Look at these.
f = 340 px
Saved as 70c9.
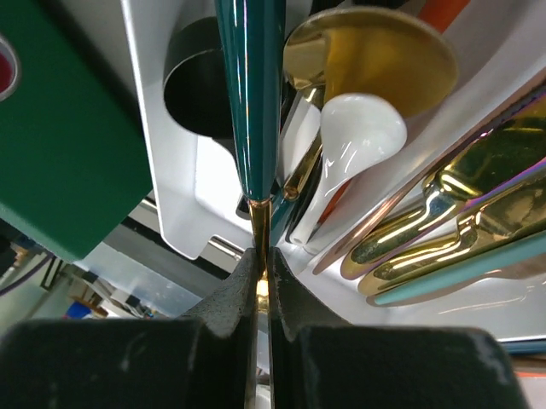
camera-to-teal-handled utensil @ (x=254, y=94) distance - 0.080 meters
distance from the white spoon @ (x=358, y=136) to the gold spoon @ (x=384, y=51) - 0.029 meters
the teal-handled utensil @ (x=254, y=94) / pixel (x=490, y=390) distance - 0.071 meters
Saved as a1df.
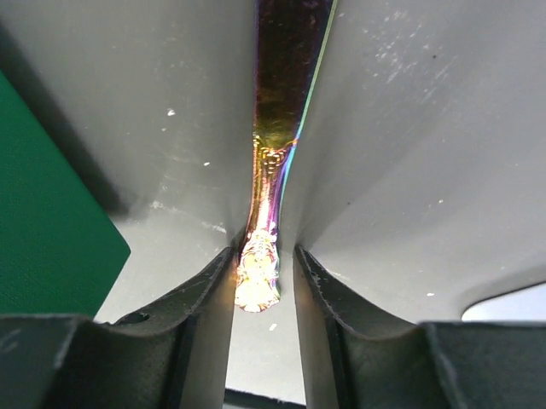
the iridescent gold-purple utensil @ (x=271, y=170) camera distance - 0.112 meters
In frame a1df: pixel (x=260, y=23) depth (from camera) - 0.082 meters
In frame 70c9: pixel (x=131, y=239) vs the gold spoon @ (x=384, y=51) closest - the gold spoon @ (x=384, y=51)
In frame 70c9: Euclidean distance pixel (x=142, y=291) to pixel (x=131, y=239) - 0.326 meters
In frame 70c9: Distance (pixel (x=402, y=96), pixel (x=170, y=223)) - 0.157 meters
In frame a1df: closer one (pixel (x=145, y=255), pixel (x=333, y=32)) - pixel (x=333, y=32)
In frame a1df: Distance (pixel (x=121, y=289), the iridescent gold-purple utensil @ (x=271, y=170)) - 0.114 meters
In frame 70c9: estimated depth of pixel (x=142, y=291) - 0.680 meters
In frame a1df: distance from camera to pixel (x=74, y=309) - 0.102 meters
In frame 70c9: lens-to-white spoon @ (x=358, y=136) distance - 0.095 meters
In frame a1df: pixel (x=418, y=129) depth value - 0.102 meters
